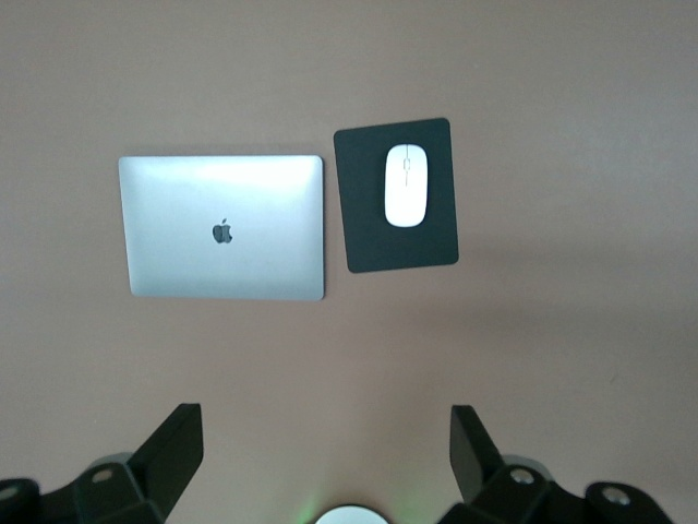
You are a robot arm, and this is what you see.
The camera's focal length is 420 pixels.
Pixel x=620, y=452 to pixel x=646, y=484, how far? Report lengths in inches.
2.8 in
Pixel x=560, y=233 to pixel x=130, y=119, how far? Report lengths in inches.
25.6 in
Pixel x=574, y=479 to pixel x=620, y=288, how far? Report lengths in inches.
12.6 in
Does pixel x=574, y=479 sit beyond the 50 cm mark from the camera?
yes
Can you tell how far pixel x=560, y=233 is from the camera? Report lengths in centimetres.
60.9 cm
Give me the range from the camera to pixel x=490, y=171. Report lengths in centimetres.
60.0 cm
